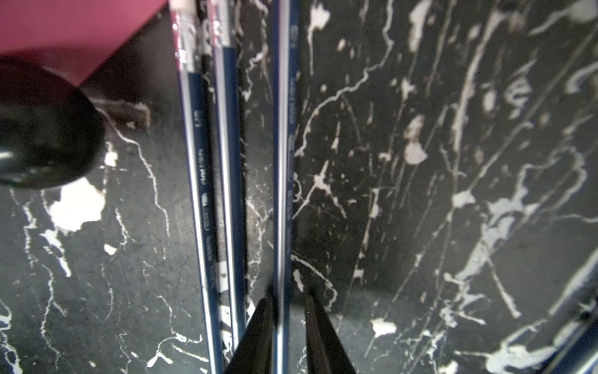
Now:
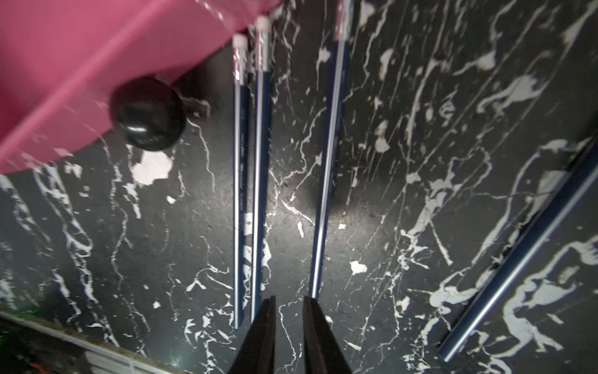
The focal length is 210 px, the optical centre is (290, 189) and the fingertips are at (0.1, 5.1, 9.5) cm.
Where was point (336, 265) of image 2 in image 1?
[352, 325]
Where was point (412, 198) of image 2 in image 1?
[462, 228]
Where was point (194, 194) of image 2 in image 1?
[142, 239]
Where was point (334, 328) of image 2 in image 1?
out of view
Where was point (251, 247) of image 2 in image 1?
[229, 307]
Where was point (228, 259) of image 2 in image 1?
[199, 324]
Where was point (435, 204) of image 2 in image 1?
[497, 235]
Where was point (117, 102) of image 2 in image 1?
out of view
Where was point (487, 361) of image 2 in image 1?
out of view
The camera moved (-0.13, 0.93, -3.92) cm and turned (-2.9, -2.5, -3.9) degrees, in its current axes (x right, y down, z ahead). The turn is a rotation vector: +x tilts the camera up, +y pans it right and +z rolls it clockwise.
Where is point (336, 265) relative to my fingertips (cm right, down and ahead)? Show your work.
Match in image 1: (352, 325)
Lens distortion: small
Without the rotation = (352, 325) rotated by (2.9, 2.5, 3.9) degrees = (351, 316)
Disparity in y = 316 - 265 = 51 px
Pixels from centre = 316 - 189 = 127 px
Depth = (focal length * move down - pixels from centre * move ahead) / disparity = (210 * 0.93 - 127 * (-3.92)) / 51 = (195.3 - (-497.84)) / 51 = 693.14 / 51 = 13.6 cm
Right of the camera: about 3.0 cm
Down from the camera: about 4.6 cm
Offset = (right, down, depth) - fingertips = (3.0, 4.6, 13.6) - (0.1, 5.1, 9.5) = (2.9, -0.5, 4.1) cm
If I closed now, would that point be between the fingertips? no
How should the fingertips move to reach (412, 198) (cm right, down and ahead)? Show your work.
Match in image 1: (462, 228)
Lens distortion: small
Without the rotation = (462, 228) rotated by (2.9, 2.5, 3.9) degrees = (473, 231)
Disparity in x = 473 - 412 = 61 px
Pixels from centre = 473 - 290 = 183 px
Depth = (focal length * move right - pixels from centre * move ahead) / disparity = (210 * (-0.13) - 183 * (-3.92)) / 61 = (-27.3 - (-717.36)) / 61 = 690.06 / 61 = 11.3 cm
Right of the camera = (x - centre x) * depth / focal length = (412 - 290) * 11.3 / 210 = 6.6 cm
Down from the camera = (y - centre y) * depth / focal length = (198 - 189) * 11.3 / 210 = 0.5 cm
Offset = (right, down, depth) - fingertips = (6.6, 0.5, 11.3) - (0.1, 5.1, 9.5) = (6.5, -4.6, 1.8) cm
If I closed now, would that point be between the fingertips? no
